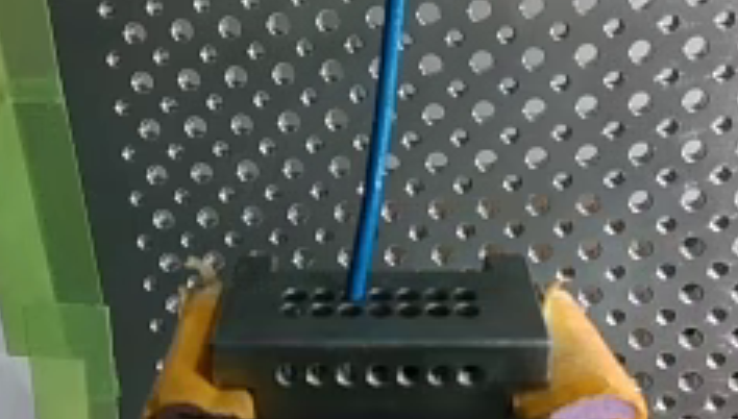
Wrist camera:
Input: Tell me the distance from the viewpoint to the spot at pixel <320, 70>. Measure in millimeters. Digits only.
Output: 378
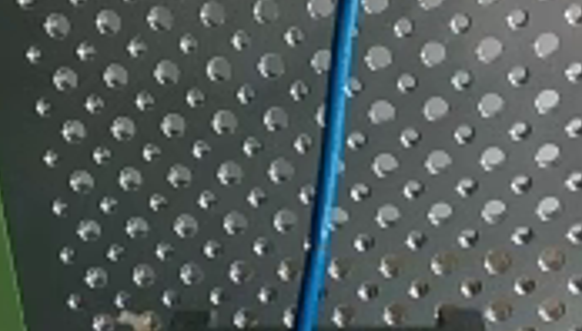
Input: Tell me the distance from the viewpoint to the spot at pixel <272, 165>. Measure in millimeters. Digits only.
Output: 386
